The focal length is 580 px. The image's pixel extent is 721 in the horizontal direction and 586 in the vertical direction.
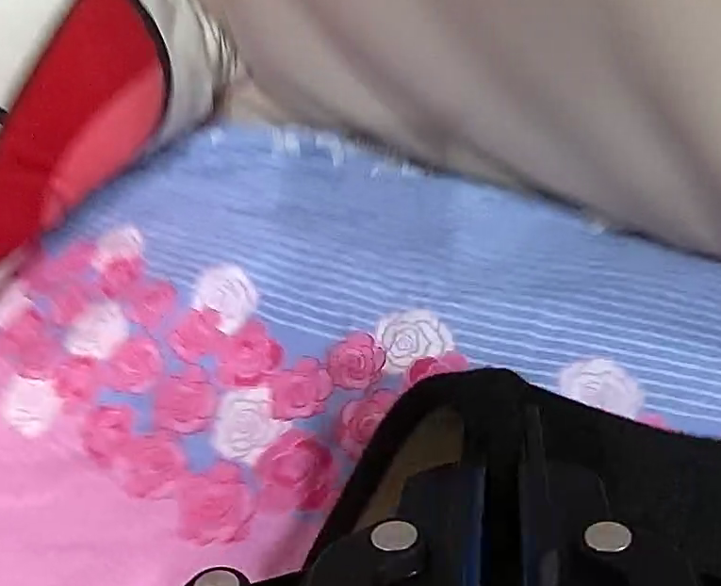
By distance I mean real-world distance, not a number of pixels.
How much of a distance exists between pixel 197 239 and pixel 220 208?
0.026 m

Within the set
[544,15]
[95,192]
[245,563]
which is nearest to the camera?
[544,15]

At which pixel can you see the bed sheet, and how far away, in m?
(412, 265), 0.302 m

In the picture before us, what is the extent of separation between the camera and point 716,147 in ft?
0.658

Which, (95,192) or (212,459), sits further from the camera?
(95,192)

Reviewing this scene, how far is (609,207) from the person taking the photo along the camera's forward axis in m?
0.275

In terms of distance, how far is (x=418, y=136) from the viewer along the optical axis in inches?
12.00

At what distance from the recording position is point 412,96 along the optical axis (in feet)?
0.904

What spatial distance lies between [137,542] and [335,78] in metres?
0.244

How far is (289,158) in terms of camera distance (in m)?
0.358

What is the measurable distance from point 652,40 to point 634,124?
1.81 inches

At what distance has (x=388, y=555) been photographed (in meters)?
0.073

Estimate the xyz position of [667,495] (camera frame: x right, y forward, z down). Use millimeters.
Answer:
(125, 210, 88)

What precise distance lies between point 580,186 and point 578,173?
0.033 feet

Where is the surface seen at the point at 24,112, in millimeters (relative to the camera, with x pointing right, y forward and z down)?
(-184, 262, -90)

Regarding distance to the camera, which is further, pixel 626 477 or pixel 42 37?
pixel 42 37

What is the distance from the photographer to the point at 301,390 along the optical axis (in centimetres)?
26.3

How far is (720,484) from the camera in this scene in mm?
206
